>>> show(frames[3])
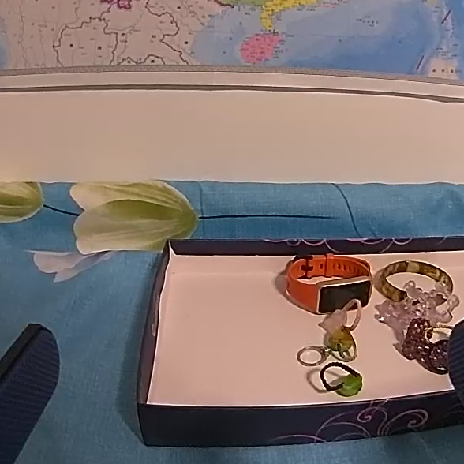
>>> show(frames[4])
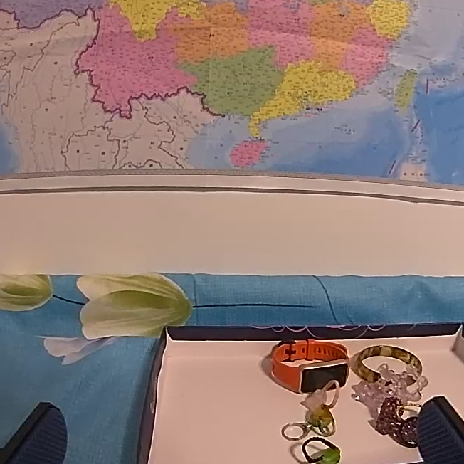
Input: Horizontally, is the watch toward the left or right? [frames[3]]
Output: right
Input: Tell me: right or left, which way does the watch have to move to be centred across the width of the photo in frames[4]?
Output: left
